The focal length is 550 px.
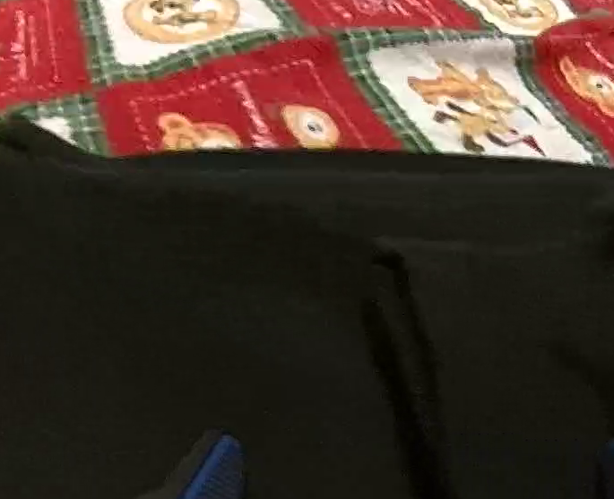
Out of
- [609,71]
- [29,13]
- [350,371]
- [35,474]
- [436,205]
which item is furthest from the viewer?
[609,71]

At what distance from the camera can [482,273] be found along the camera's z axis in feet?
0.420

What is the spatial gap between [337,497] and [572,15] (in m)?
0.301

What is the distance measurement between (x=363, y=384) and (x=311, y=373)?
0.012m

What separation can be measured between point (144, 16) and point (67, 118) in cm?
6.9

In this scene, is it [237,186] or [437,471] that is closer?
[437,471]

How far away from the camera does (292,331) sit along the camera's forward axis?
0.413ft

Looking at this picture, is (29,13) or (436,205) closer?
(436,205)

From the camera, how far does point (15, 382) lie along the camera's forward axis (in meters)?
0.111

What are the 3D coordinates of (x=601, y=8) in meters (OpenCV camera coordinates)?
(0.172, -0.155, 0.284)

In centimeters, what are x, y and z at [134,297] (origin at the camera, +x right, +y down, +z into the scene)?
(-4.0, 1.0, 12.5)

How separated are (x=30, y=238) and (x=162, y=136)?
0.210 ft

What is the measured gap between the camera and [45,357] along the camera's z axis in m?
0.115

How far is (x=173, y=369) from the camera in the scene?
11.8 cm

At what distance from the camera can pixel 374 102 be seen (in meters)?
0.202

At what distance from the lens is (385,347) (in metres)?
0.126

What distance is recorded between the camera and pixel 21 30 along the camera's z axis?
20.8 cm

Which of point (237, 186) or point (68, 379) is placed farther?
point (237, 186)

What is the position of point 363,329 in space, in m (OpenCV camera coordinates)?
(0.013, 0.019, 0.128)

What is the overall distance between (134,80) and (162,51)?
2.0 centimetres

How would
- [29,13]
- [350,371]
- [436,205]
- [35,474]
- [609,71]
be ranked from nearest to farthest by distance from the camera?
[35,474], [350,371], [436,205], [29,13], [609,71]

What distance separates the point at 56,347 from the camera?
116 millimetres
